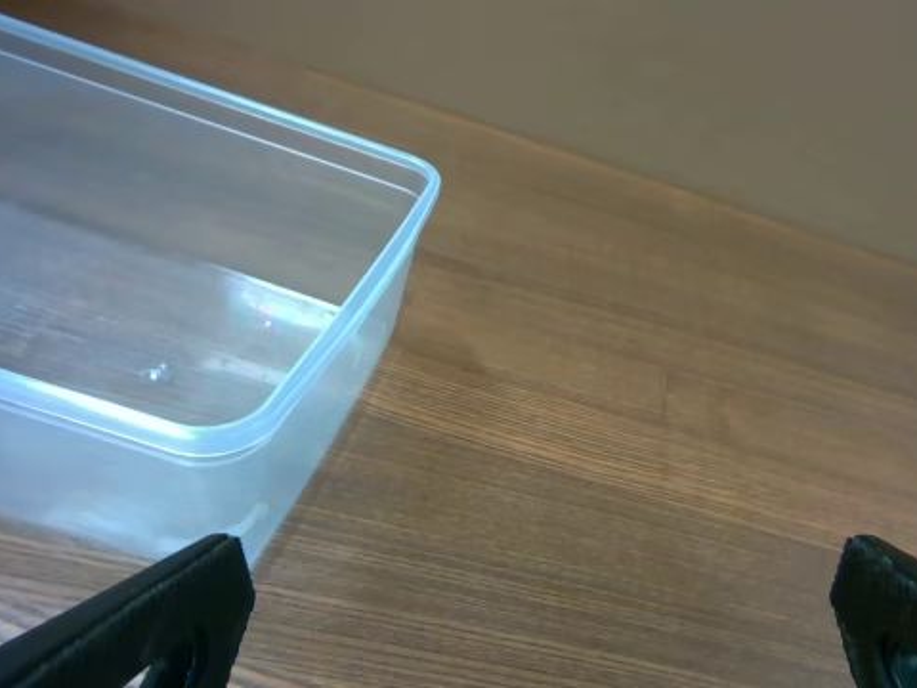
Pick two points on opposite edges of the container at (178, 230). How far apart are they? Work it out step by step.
Actual span ≈ 19.0 cm
Edges: (42, 524), (192, 80)
Apparent span = √((192 - 42)² + (524 - 80)²) = 469 px
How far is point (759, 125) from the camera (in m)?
0.57
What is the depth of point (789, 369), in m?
0.43
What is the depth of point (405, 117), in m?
0.56
